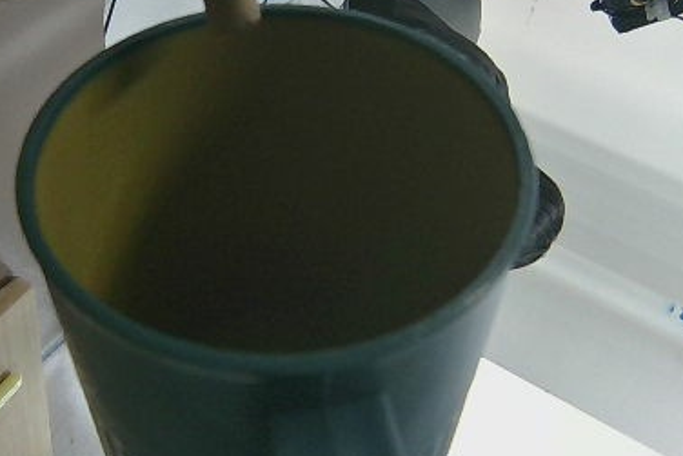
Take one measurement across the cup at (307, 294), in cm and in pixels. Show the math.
True size ≈ 6.1 cm
Opposite edges: (51, 294), (500, 294)
Apparent size = 500 - 51 = 449 px
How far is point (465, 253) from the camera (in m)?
0.151
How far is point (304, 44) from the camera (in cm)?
15.6
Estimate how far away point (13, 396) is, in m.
0.673
